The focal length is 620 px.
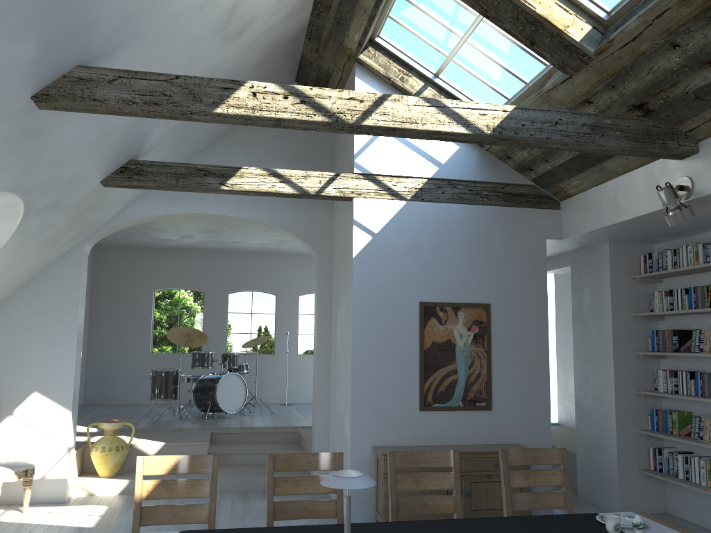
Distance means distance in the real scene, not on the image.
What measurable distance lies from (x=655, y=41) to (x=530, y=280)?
2.83m

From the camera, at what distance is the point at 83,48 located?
365 centimetres

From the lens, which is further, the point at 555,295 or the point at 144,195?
the point at 555,295

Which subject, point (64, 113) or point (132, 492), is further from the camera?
point (132, 492)

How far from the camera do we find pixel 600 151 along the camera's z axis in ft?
14.9

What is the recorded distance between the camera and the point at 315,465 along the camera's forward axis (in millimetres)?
3756

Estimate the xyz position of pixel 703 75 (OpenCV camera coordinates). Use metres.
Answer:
(2.24, -1.24, 3.98)

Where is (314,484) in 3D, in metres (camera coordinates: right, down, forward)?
(-0.25, 1.32, 3.72)

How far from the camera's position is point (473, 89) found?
239 inches

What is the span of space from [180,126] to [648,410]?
5.51 m

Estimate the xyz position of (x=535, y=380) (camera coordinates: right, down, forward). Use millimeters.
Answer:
(1804, 1143, 6164)

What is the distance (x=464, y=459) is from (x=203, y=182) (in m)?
3.51

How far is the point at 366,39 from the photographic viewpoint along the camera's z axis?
5829mm

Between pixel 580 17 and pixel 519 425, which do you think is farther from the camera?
pixel 519 425

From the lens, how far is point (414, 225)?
6115 mm

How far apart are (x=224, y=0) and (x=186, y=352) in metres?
8.54

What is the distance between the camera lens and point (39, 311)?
6.54 m

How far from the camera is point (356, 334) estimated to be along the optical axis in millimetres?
5870

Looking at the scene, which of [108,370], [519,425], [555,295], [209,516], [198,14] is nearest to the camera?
[209,516]

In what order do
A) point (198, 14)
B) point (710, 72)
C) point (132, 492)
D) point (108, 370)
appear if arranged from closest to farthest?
point (710, 72) < point (198, 14) < point (132, 492) < point (108, 370)

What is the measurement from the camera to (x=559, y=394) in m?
9.39

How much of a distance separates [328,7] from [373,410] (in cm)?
375

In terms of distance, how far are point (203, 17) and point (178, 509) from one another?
329cm
